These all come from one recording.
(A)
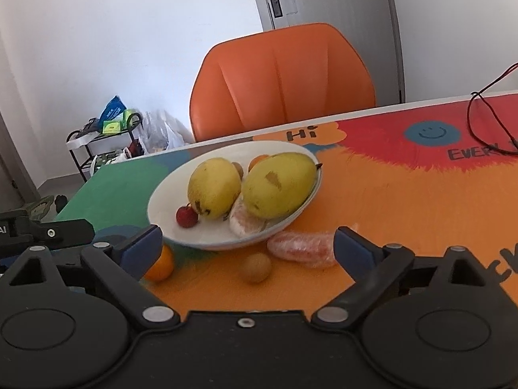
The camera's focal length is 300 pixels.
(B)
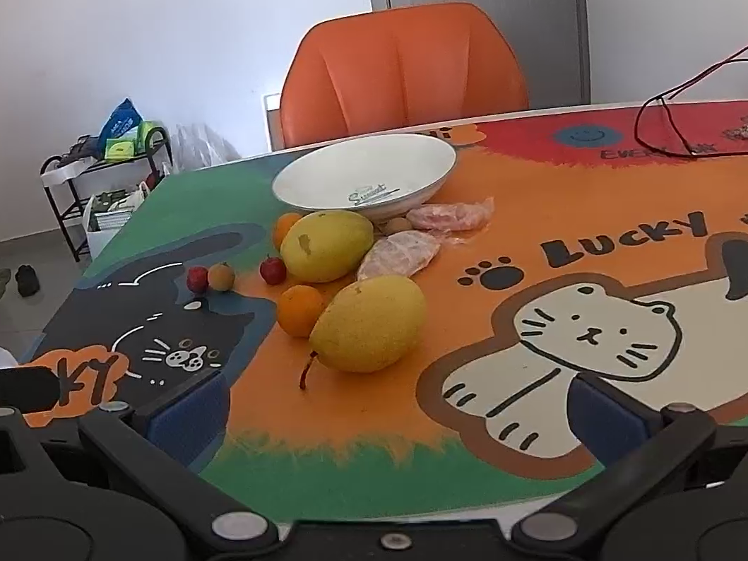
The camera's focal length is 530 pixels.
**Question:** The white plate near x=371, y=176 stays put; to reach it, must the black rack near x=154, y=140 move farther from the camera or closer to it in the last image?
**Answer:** closer

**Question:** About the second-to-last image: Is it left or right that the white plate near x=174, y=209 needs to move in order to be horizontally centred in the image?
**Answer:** right

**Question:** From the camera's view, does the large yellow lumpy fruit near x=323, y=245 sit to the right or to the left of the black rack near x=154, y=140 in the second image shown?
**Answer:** right

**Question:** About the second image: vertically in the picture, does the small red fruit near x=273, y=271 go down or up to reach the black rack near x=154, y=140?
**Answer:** up

